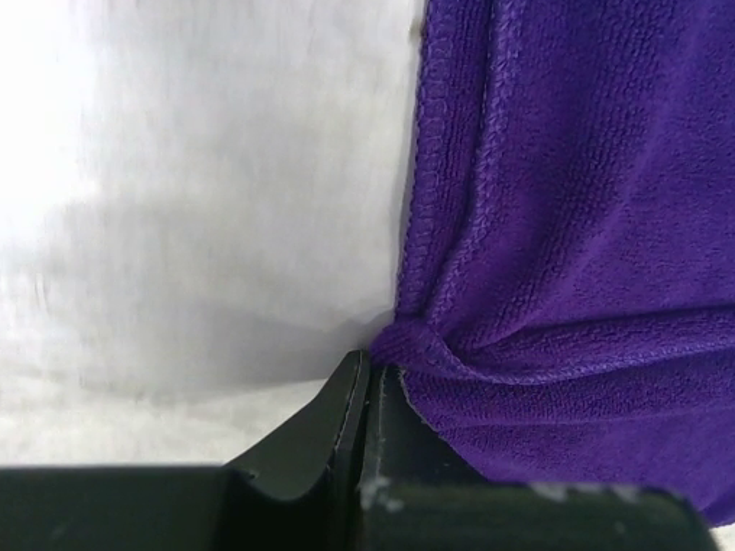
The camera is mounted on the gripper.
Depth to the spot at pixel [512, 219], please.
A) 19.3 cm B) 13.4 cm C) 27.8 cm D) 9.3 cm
B

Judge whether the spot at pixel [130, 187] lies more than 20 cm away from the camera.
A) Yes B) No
B

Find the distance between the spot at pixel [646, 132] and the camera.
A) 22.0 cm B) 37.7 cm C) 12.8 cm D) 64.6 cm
C

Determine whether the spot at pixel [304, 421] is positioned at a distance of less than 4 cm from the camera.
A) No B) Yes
A

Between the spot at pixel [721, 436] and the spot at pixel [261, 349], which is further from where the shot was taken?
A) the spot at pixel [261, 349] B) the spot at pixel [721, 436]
B

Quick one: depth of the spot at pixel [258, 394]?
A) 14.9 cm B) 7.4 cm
A

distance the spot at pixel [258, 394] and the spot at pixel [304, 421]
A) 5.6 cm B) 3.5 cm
A

